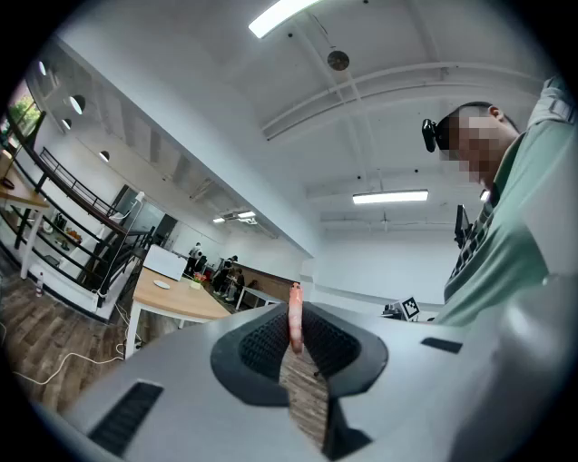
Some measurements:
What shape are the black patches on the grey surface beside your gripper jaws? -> Rectangular
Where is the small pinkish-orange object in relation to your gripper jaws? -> The pinkish-orange object is between the two black jaws.
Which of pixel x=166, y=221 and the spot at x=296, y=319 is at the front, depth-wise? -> The spot at x=296, y=319.
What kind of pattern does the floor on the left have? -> Wood-grain planks
